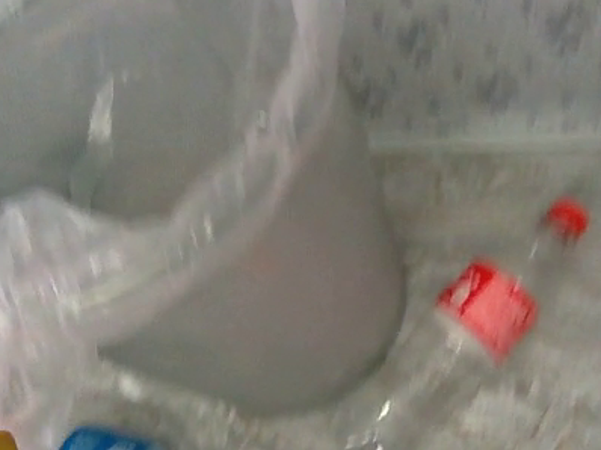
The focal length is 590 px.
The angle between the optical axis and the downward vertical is 37°.
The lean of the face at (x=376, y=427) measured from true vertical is 90°.
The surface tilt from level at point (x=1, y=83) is 79°.
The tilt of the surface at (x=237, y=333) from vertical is 7°.
